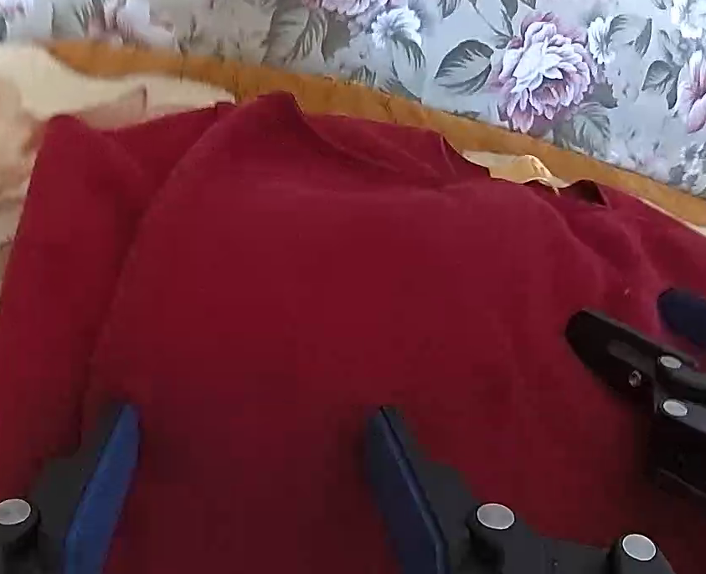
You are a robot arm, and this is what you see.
Prompt: Please give distance of pixel (79, 124) from the dark red garment located at (300, 292). Answer in meters. Answer in JSON.
Response: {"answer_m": 0.107}

Prompt: farther from camera: the dark red garment located at (300, 292) or pixel (79, 124)? Answer in JSON.
Response: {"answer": "pixel (79, 124)"}

Prompt: Between pixel (633, 183) and pixel (234, 291), how far is it (meters)? Answer in JSON.
Response: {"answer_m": 0.337}

Prompt: Find the depth of pixel (435, 540). Answer in meters. Answer in JSON.
Response: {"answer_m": 0.075}

Prompt: Check which of pixel (208, 117) and pixel (588, 564) is farther from the camera. Answer in JSON.
Response: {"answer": "pixel (208, 117)"}

Prompt: the depth at pixel (234, 291) (meters)? Answer in JSON.
Response: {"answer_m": 0.131}

Prompt: Camera distance of pixel (671, 326) (meters)? Answer in JSON.
Response: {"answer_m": 0.190}

Prompt: Kindly provide the distance between pixel (208, 117) and pixel (588, 564). Answer in meters. Answer in JSON.
Response: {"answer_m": 0.193}

